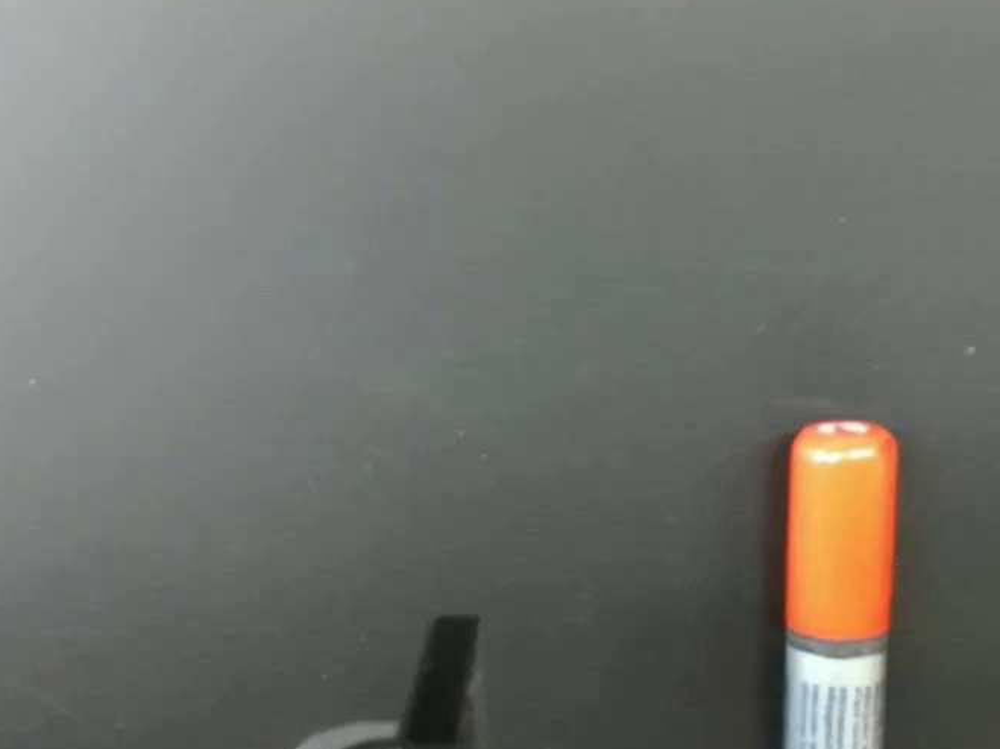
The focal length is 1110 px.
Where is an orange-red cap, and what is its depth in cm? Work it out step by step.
Location: (841, 451)
Edge pixels: (838, 640), (845, 422)
Size in the image = √((845 - 838)² + (640 - 422)²) = 218 px
True size ≈ 3.9 cm
Depth = focal length × true size / size in the image = 1110 × 3.9 / 218 = 19.9 cm
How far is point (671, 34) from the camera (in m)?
0.18
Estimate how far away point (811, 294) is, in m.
0.20
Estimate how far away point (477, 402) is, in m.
0.20
